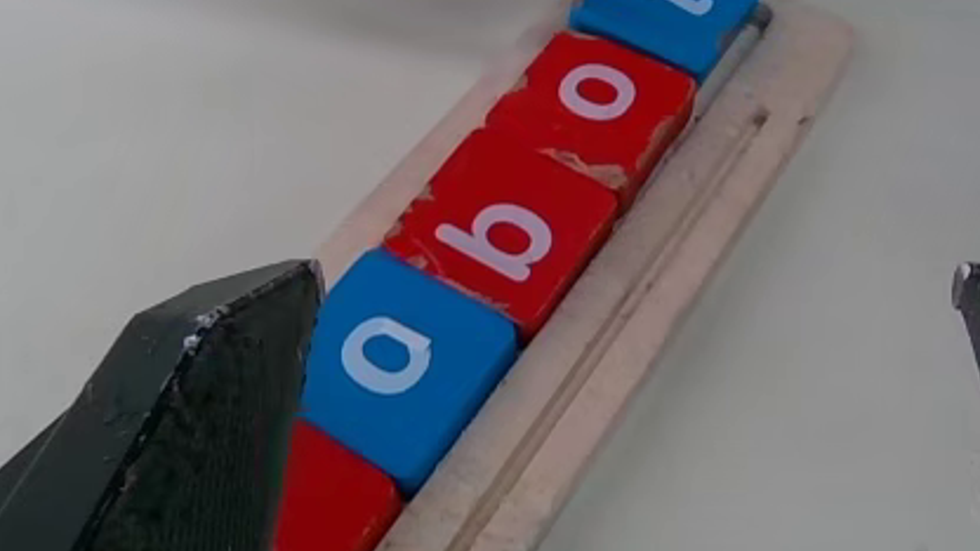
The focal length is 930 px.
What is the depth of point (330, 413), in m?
0.140
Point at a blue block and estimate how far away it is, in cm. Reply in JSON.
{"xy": [411, 354], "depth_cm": 14.6}
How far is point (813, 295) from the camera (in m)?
0.165
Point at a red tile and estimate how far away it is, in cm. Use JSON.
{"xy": [594, 104], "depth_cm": 17.7}
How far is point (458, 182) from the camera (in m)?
0.165
